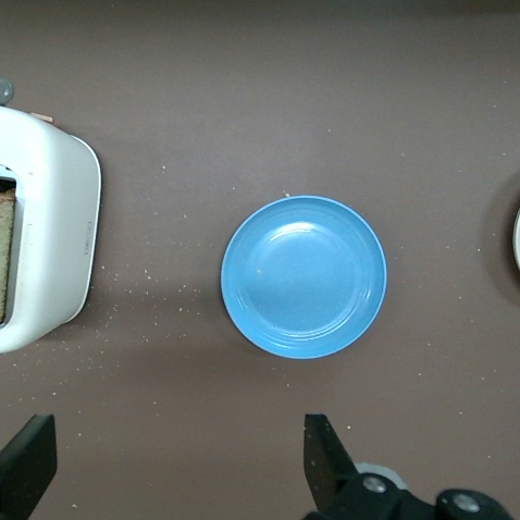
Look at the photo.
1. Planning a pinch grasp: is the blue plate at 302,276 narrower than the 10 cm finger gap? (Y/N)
N.
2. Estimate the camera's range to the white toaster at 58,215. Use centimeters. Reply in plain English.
That's 38.2 cm.
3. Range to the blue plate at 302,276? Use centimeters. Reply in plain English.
It's about 52.4 cm away.
